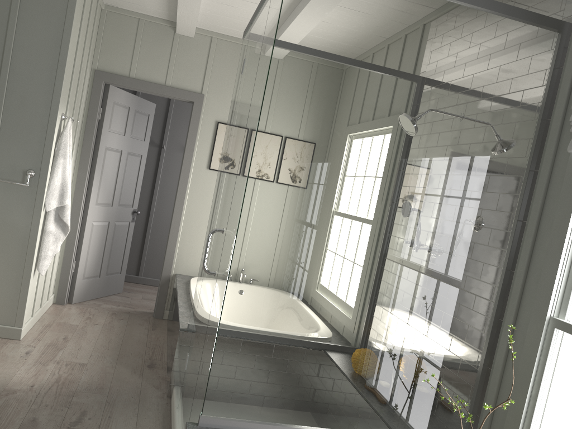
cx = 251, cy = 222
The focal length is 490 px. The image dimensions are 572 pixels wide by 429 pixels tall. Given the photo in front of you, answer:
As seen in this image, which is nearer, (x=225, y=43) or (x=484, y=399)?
(x=484, y=399)

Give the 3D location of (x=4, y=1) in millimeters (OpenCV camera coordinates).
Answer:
(-1689, -1514, 3384)

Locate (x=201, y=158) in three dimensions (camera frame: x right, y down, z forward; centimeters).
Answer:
(-48, -61, 473)

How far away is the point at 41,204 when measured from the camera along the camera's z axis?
3.55 m

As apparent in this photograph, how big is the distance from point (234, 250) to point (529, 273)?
3.96ft

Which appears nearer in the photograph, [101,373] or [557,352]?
[557,352]

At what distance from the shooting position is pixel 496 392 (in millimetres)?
2062

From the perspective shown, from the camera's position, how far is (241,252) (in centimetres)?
194

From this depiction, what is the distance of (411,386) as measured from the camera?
212 centimetres

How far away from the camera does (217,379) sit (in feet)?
6.49

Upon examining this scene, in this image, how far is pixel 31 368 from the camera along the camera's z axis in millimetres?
3211

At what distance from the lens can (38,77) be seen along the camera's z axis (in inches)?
137

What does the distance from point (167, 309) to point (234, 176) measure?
2.85 metres

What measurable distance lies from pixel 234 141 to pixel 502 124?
1.23 m

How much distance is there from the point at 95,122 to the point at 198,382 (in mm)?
3041

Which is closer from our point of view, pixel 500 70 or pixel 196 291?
pixel 500 70

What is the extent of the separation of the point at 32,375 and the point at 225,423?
172 centimetres

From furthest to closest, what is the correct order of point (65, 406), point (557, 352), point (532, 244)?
point (65, 406) → point (532, 244) → point (557, 352)

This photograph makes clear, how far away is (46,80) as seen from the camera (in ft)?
11.4

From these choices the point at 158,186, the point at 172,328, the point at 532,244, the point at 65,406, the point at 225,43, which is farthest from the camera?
the point at 158,186

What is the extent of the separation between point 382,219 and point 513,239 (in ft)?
1.96

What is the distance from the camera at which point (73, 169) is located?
450 cm

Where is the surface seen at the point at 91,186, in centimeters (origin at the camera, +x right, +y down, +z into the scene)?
(-150, -33, 463)
